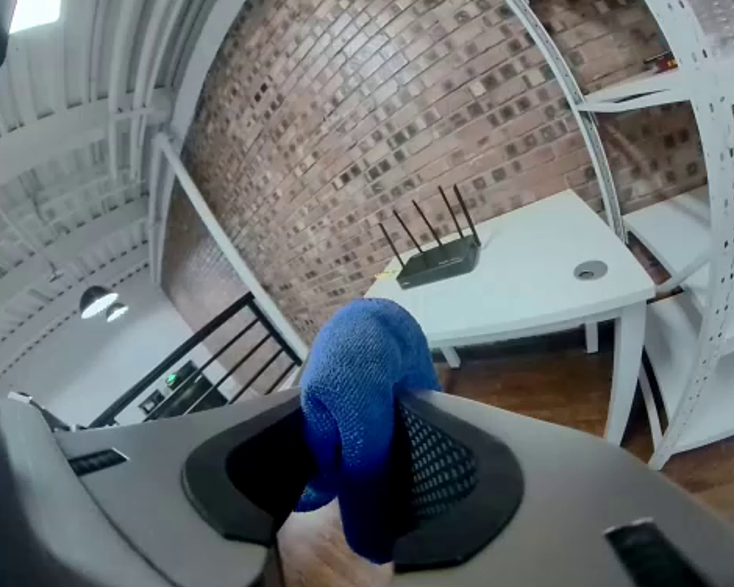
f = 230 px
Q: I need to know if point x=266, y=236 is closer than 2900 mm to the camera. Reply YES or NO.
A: YES.
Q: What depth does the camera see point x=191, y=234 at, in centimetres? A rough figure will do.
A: About 230 cm.
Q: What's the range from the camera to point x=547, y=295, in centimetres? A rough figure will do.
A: About 39 cm.
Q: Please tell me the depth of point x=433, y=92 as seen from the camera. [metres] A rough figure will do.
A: About 0.66 m.
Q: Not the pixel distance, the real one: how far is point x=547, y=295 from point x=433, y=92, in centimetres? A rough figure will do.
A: About 78 cm.
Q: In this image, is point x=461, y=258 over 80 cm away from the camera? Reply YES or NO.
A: NO.
